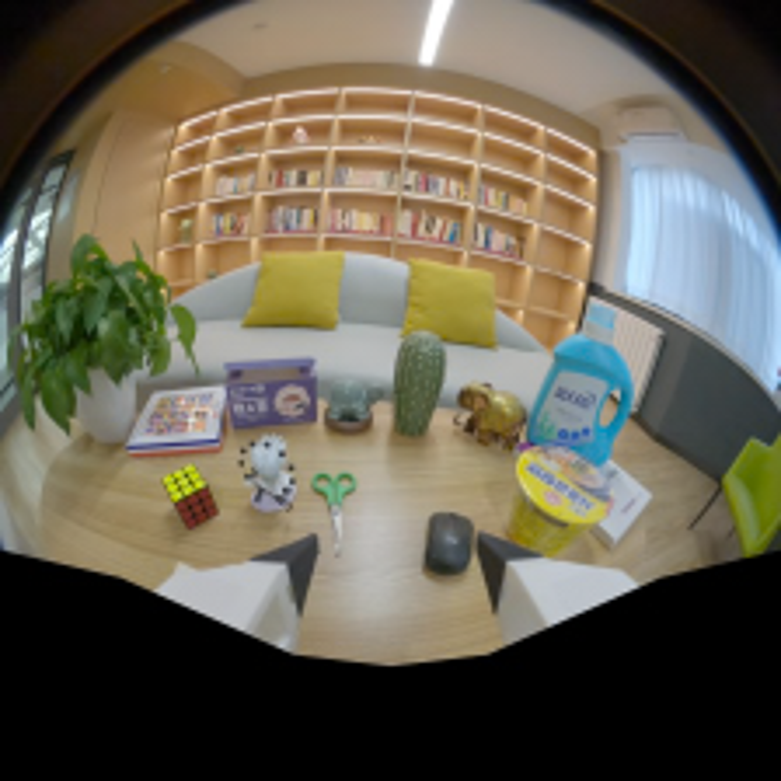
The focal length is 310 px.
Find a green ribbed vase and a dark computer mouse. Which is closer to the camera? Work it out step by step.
Green ribbed vase: at (420, 381), depth ≈ 50.2 cm
Dark computer mouse: at (448, 542), depth ≈ 33.0 cm
Compare the depths: 33.0 < 50.2
Closer to the camera: dark computer mouse
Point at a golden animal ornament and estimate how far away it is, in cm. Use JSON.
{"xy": [489, 413], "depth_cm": 53.5}
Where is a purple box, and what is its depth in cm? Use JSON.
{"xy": [270, 392], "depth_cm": 50.8}
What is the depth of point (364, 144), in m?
1.827
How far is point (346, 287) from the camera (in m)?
1.333
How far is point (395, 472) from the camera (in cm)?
47.7
